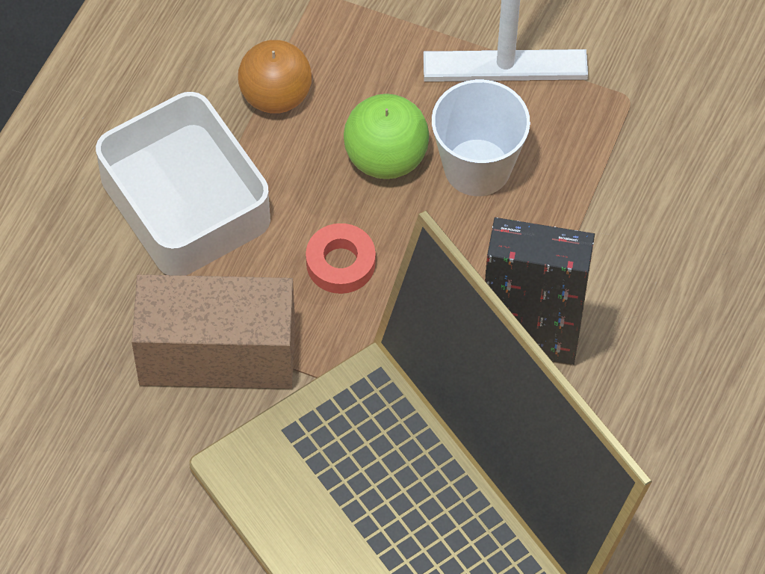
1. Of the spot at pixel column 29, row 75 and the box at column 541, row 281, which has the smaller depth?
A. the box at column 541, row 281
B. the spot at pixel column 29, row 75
A
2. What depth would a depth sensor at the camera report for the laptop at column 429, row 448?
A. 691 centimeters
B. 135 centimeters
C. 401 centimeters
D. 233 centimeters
D
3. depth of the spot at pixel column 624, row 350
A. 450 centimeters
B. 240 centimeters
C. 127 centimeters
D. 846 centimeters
B
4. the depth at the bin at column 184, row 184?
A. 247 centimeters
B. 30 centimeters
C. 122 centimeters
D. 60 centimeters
A
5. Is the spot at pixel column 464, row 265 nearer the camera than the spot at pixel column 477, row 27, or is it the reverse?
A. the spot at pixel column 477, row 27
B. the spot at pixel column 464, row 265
B
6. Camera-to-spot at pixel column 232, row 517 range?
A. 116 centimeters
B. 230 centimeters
B
